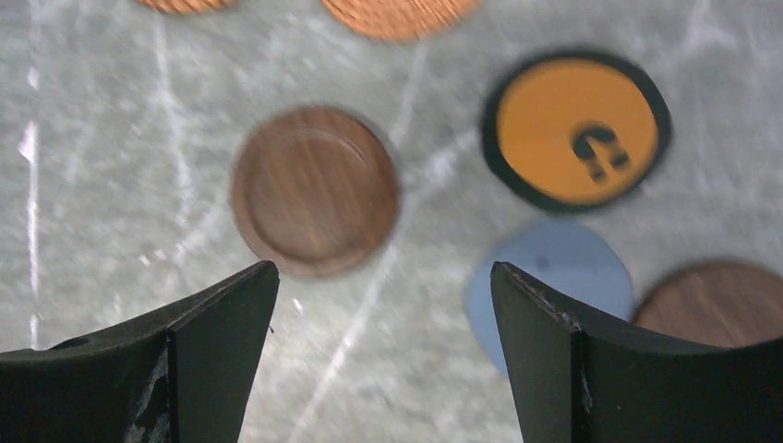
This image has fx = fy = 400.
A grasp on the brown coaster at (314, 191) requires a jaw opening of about 9.0 centimetres.
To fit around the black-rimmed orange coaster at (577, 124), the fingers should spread 8.3 centimetres.
